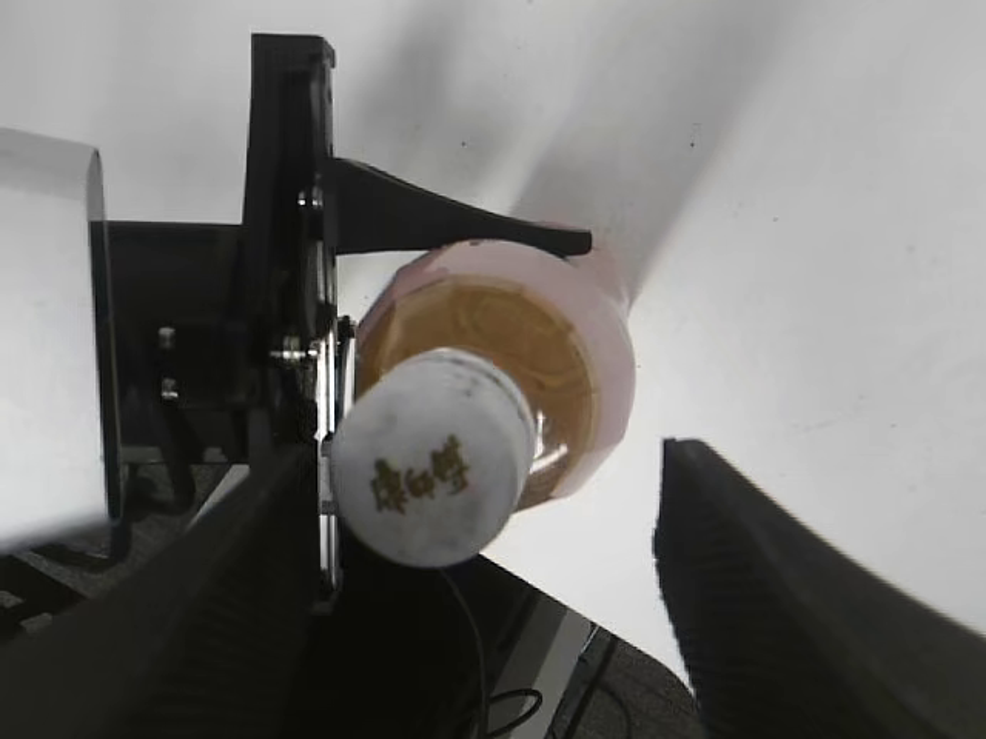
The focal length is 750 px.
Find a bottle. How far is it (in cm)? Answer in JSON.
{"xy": [526, 339], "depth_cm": 14.6}
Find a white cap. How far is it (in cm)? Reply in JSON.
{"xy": [433, 450], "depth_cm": 10.9}
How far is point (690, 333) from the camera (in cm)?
31.9
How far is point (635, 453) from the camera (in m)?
0.333
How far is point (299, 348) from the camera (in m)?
0.184
